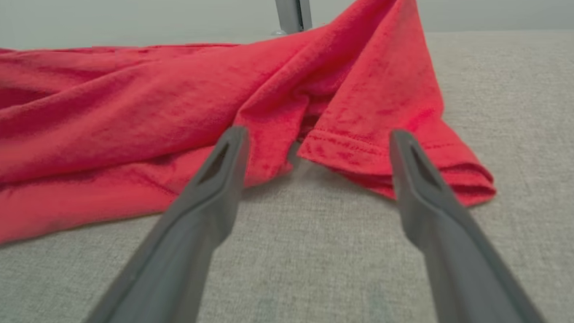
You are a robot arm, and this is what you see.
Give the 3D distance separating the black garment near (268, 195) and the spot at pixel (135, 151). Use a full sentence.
I can't spot any black garment.
If I'm looking through this camera, how far away is the spot at pixel (151, 188)? Use a full sentence.
Judging by eye, the spot at pixel (151, 188) is 8.3 in from the camera.
distance camera the spot at pixel (285, 87)
Use a full sentence.
Judging by eye, the spot at pixel (285, 87) is 7.7 in from the camera.
The garment near (149, 94) — depth? Use a full sentence.
The distance from the camera to the garment near (149, 94) comes out to 8.1 in.
